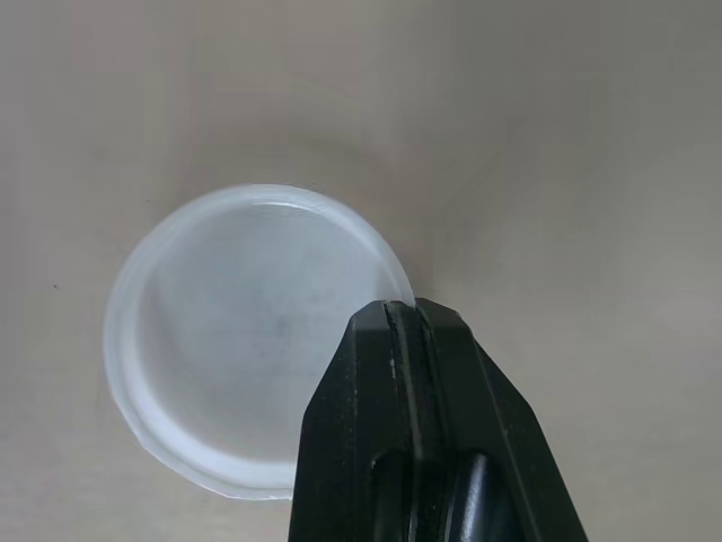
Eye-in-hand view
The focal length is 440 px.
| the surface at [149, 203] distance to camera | 94 mm |
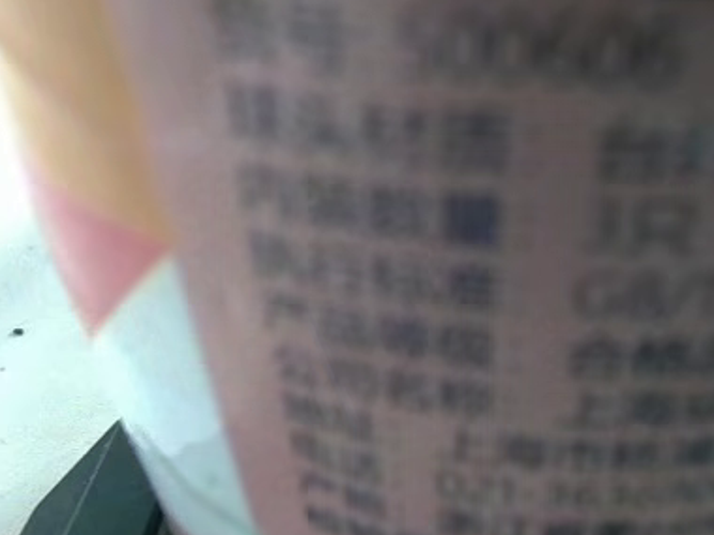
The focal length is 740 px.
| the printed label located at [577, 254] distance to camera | 42 mm |
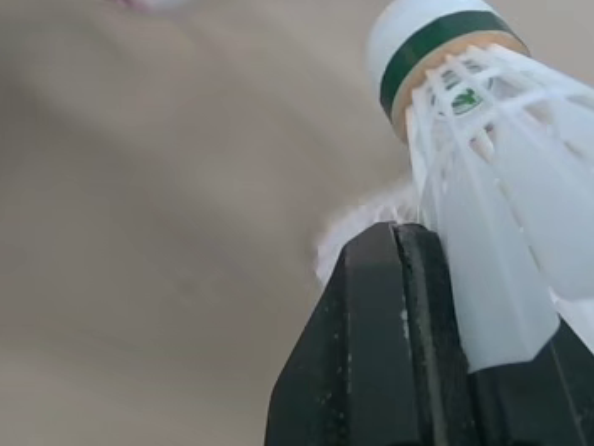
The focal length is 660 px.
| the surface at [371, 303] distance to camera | 68 mm |
